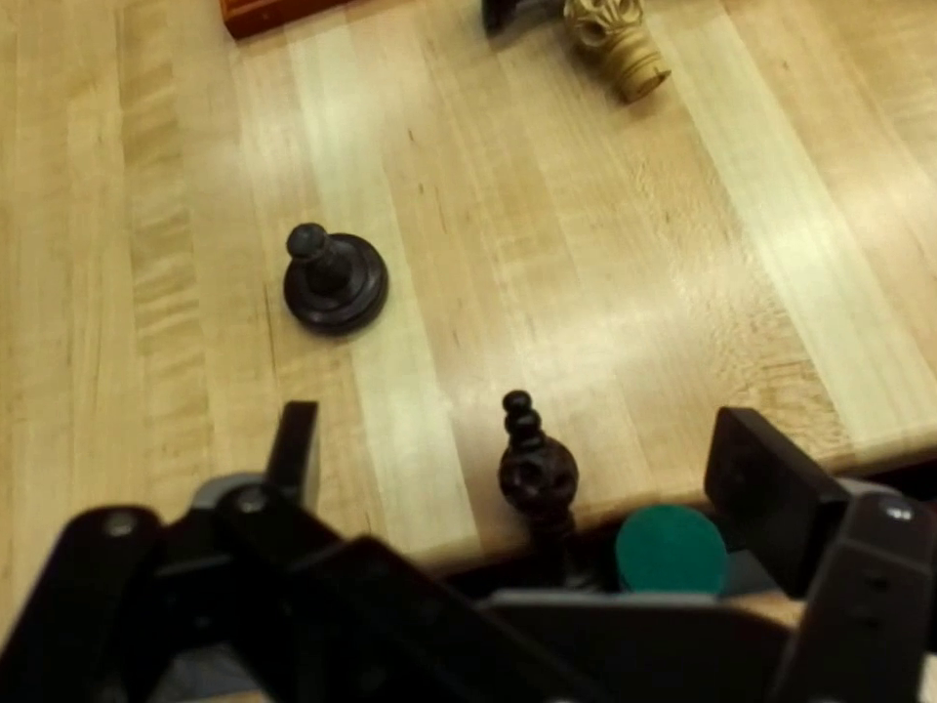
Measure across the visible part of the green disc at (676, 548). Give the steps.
Actual size: about 2.9 cm
Edge pixels: (614, 547), (726, 550)
Size in pixels = sqrt((726 - 614)^2 + (550 - 547)^2) = 112 px
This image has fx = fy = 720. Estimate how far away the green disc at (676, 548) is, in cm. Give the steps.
Distance = focal length * actual size / size in pixels = 720 * 2.9 / 112 = 18.6 cm
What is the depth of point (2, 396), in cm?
27.4
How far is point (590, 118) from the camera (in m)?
0.25
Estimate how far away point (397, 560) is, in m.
0.09
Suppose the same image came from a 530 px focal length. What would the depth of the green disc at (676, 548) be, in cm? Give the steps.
Distance = focal length * actual size / size in pixels = 530 * 2.9 / 112 = 13.7 cm
